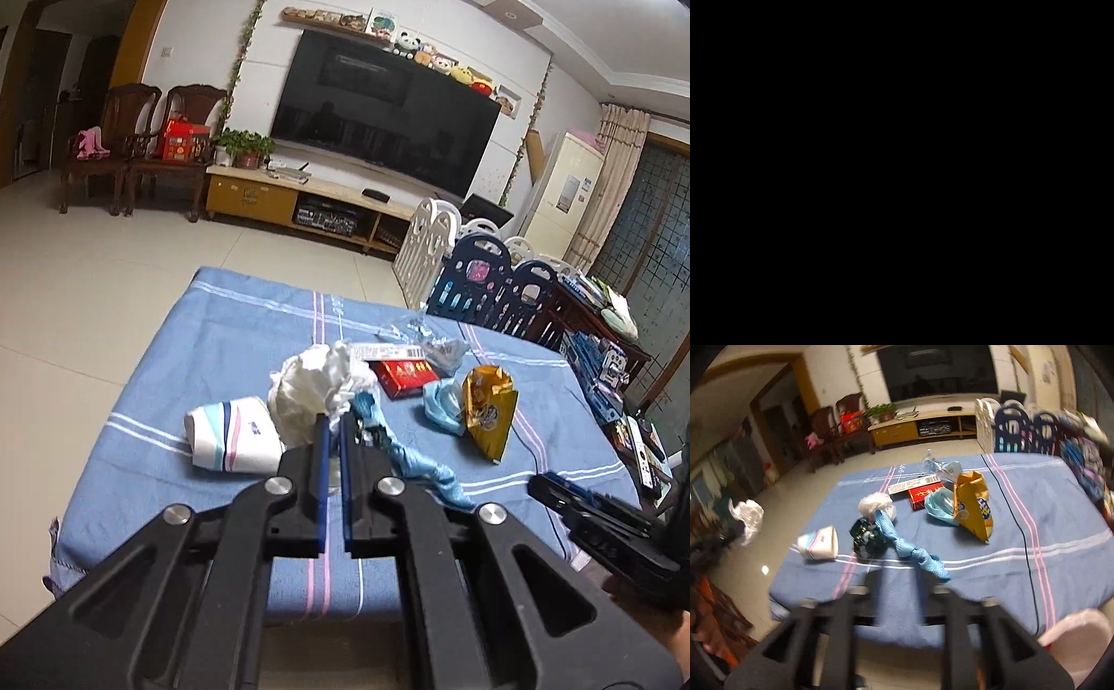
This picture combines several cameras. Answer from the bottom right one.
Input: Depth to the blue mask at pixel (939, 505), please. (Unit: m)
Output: 0.318
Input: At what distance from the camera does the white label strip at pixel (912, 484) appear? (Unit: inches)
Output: 15.6
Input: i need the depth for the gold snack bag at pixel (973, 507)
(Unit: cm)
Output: 23.1
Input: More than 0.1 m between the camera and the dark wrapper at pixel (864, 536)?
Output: yes
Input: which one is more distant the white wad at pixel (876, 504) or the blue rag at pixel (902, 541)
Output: white wad
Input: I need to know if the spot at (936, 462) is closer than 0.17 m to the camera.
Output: no
